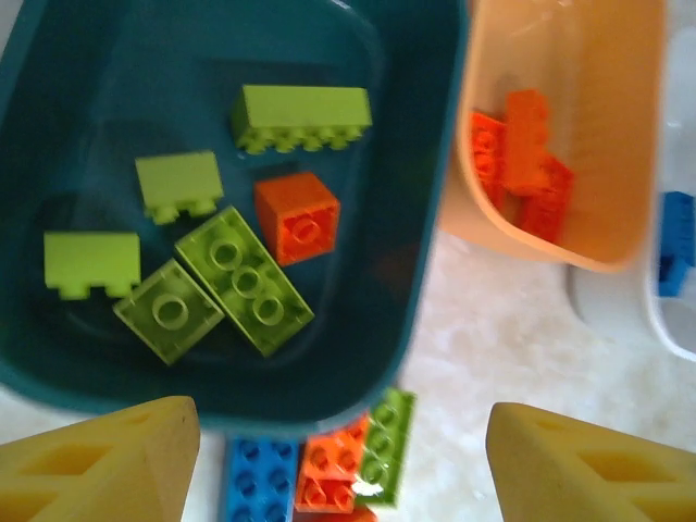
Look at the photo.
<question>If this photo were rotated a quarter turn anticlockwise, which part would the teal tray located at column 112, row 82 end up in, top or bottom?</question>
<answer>bottom</answer>
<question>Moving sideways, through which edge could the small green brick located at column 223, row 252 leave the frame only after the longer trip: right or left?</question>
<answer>right</answer>
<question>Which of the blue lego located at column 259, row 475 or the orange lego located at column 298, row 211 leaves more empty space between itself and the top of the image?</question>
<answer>the blue lego</answer>
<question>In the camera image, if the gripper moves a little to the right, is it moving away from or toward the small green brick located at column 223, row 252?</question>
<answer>away from</answer>
